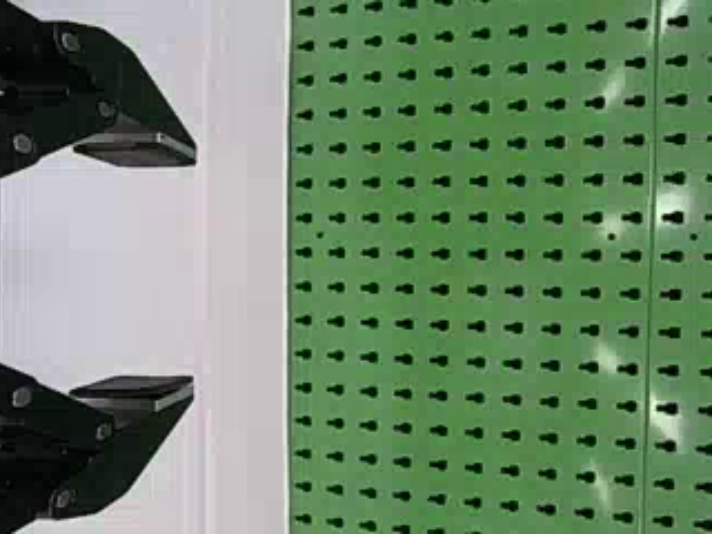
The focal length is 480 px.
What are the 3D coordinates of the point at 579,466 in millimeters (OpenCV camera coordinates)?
(296, 264, 606)

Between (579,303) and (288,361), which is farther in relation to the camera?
(288,361)

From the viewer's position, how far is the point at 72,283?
711 mm

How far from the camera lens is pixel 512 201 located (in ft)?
2.071

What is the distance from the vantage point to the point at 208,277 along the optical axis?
654 mm

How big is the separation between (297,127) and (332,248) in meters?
0.183

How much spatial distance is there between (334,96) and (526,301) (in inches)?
15.52

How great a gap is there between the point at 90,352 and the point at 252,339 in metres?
0.233

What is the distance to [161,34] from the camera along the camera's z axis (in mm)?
705

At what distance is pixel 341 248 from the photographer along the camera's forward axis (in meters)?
0.701

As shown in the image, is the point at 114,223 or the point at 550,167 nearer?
the point at 550,167

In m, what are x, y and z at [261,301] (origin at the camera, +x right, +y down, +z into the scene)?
(-0.127, 0.047, 0.668)

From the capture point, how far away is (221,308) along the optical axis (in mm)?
651

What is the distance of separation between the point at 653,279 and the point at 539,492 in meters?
0.321

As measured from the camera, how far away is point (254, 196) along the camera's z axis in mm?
676

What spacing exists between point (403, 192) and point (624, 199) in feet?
0.955

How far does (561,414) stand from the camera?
614 millimetres

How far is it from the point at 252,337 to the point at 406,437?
255 mm

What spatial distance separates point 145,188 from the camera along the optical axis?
0.675 meters

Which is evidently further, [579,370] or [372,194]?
[372,194]

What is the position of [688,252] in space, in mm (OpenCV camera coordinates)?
(424, -19, 573)
